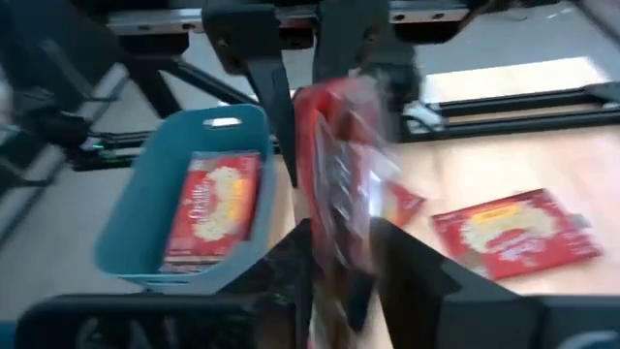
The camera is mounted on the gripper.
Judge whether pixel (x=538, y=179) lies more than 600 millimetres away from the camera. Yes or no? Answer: No.
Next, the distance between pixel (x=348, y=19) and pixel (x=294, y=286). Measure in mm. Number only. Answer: 112
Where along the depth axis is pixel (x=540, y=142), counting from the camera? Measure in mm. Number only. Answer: 480
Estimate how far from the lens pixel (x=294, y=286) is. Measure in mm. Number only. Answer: 61
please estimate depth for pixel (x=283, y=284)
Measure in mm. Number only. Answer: 62
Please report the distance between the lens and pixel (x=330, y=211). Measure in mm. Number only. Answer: 98
